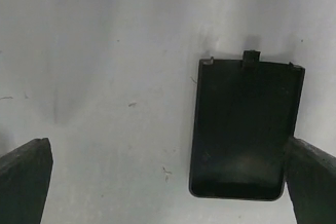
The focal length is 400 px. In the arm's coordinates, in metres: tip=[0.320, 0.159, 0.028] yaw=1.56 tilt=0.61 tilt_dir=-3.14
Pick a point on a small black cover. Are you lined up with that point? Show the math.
Small black cover: at (247, 127)
Where the gripper would land if it went straight down: (167, 135)
Error right in the image ≈ 0.032 m
Error up in the image ≈ 0.003 m
Image right, in the arm's axes = (cos(yaw), sin(yaw)) = (cos(1.56), sin(1.56)) = (0.011, 1.000)
Image up, in the arm's axes = (-sin(yaw), cos(yaw)) = (-1.000, 0.011)
Move = error right × image right + error up × image up = 0.032 × (0.011, 1.000) + 0.003 × (-1.000, 0.011) = (-0.003, 0.032) m
New position = tip + move = (0.320, 0.159) + (-0.003, 0.032) = (0.317, 0.191) m
Distance to move = √((-0.003)² + 0.032²) = 0.032 m
Lined up (within 0.02 m)? 0.032 ≥ 0.02, so no
